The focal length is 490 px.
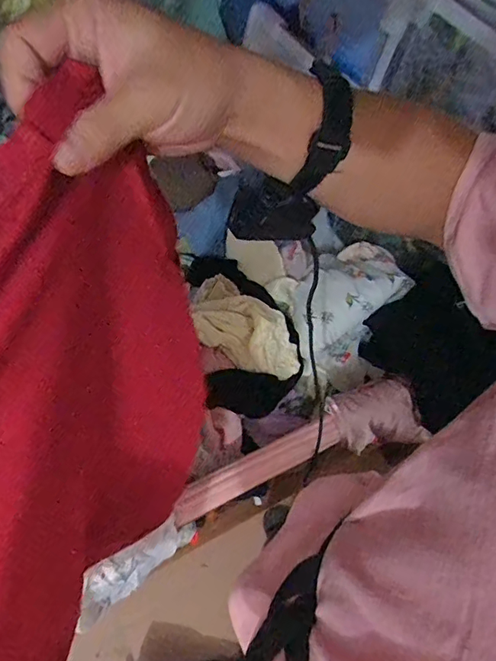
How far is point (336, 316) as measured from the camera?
2.834 ft

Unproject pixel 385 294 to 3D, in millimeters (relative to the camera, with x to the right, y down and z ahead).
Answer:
(248, -65, 879)

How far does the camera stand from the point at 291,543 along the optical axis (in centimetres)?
56.0

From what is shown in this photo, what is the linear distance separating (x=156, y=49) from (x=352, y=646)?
392 millimetres

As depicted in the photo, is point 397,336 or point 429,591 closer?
point 429,591

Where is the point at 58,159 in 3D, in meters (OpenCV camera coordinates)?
(-0.081, -0.074, 0.210)

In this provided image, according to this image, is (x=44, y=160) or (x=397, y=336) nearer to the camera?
(x=44, y=160)

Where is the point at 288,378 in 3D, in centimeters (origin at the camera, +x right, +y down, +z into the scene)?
(7.1, 8.4, 84.6)

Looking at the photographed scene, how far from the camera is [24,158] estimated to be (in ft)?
0.65

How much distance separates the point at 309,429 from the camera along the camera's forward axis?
739 mm

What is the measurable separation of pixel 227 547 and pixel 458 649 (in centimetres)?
110.8

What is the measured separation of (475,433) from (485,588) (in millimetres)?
99

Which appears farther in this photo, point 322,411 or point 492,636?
point 322,411

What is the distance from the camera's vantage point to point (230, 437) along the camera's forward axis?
784 millimetres

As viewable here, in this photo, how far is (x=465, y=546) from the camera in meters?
0.30

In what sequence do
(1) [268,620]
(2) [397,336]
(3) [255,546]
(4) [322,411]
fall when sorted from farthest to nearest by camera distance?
(3) [255,546] → (2) [397,336] → (4) [322,411] → (1) [268,620]

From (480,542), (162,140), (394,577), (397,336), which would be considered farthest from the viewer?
(397,336)

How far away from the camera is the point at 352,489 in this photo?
1.852 ft

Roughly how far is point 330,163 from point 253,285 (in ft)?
1.86

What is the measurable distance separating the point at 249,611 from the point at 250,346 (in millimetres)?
399

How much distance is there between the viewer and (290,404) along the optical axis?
88.3 cm

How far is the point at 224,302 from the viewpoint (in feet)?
2.68

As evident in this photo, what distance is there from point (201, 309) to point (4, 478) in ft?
1.88
